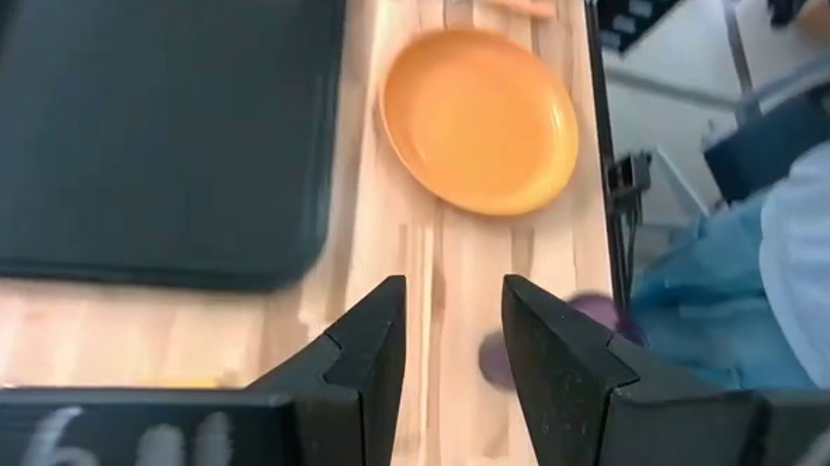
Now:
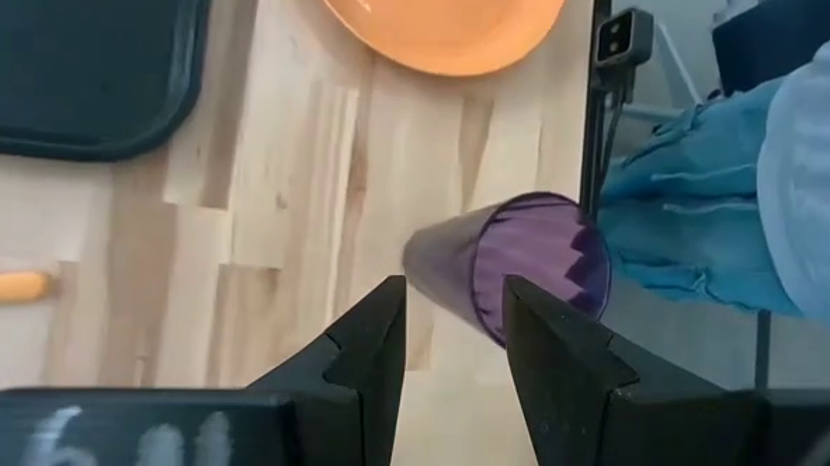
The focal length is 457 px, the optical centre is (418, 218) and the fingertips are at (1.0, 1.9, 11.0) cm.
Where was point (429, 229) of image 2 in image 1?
[495, 333]
